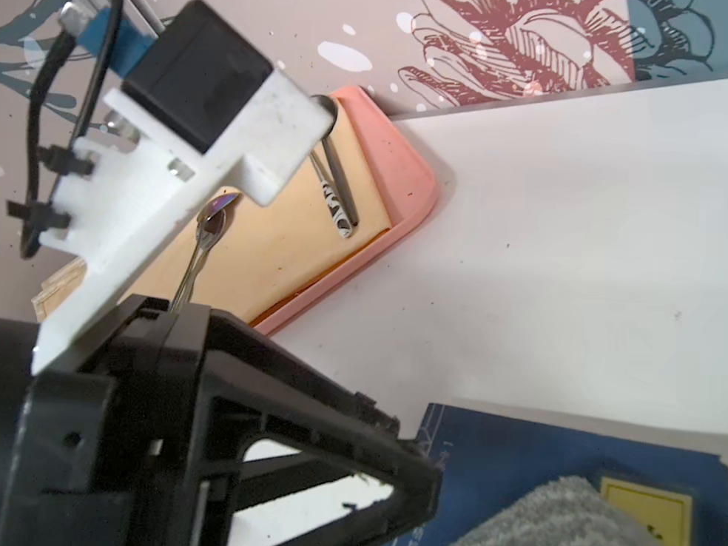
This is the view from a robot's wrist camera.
The camera is separated from the spot at x=646, y=157 by 25.8 centimeters.
The real-world distance between the spot at x=189, y=18 and the spot at x=459, y=457 is approximately 17.7 centimeters.
Measured from the camera, the spot at x=590, y=29 is 32.3 centimeters away.
The distance from the camera to the spot at x=189, y=18 is 10.8 centimeters.
Seen from the camera, the spot at x=425, y=474 lies at a depth of 12.6 centimeters.
The estimated distance from the spot at x=479, y=336 to the spot at x=425, y=474 is 12.6 centimeters.
The depth of the spot at x=459, y=457 exceeds that of the spot at x=715, y=493 by 5.1 centimeters.
